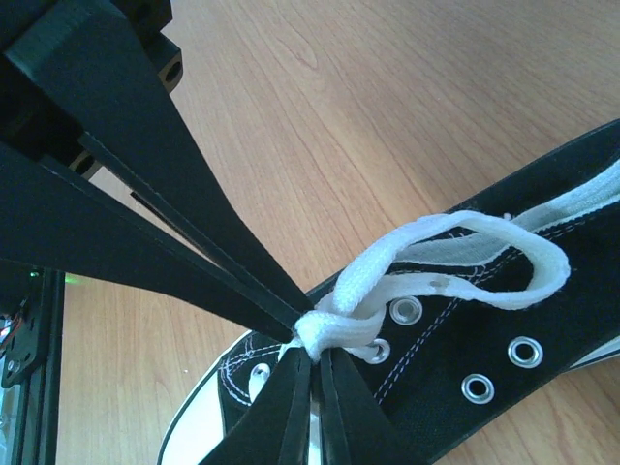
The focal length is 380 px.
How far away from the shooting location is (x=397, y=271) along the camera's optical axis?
0.111 meters

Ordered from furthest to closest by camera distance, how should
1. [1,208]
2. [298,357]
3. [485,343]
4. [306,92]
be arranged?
[306,92], [485,343], [298,357], [1,208]

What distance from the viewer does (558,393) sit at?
0.419 ft

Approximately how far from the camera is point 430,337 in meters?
0.120

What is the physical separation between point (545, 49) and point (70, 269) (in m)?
0.204

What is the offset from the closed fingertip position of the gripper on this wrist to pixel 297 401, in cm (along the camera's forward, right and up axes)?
(-2.8, -0.3, 0.4)

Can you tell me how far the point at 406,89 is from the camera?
8.33 inches

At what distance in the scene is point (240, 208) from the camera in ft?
0.855

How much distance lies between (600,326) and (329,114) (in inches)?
7.22

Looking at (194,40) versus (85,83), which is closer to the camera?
(85,83)

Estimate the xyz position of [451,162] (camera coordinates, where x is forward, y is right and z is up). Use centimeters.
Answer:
(18.0, 6.7, 3.3)

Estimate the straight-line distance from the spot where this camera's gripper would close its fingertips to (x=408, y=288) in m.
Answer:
0.031

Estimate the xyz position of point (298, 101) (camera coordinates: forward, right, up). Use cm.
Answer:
(26.3, -0.8, 9.1)

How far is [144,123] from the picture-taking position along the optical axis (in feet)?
0.228

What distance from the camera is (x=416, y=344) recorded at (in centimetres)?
12.1

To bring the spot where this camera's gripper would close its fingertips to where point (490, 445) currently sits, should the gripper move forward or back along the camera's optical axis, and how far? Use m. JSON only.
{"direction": "forward", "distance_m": 0.039}

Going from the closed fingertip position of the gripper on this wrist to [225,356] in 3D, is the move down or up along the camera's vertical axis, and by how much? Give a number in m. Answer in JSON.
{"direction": "down", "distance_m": 0.026}

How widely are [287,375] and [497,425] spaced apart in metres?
0.102

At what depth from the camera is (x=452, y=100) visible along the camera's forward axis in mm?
192

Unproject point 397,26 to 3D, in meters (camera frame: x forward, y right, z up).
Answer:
(0.232, 0.054, 0.126)

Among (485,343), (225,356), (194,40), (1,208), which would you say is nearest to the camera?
(1,208)

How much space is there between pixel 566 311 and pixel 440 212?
0.078 meters

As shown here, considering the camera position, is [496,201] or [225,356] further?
[225,356]

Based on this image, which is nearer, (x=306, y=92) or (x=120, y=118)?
(x=120, y=118)

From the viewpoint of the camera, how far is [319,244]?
0.210m

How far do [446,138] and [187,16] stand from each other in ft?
1.260

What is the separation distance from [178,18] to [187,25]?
0.036 meters
